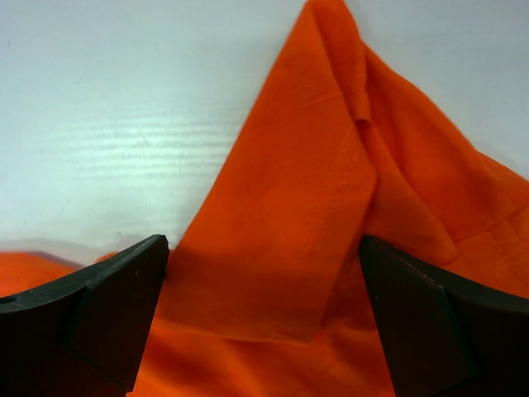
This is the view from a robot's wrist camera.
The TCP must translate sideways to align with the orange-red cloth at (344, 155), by thirty-five millimetres to the right.
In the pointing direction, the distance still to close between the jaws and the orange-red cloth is twenty-one millimetres.
